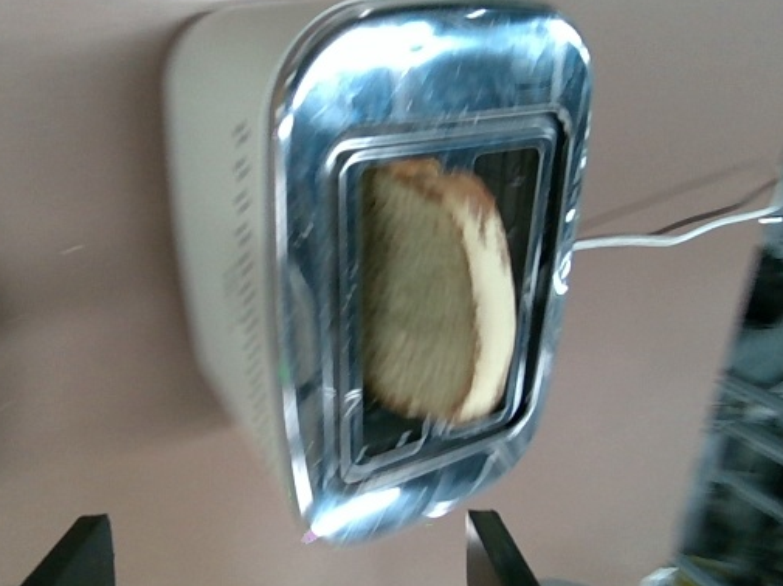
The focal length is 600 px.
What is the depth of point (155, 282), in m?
0.38
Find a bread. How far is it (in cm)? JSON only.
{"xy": [439, 301], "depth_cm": 22.0}
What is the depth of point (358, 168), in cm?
21.4
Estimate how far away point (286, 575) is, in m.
0.55
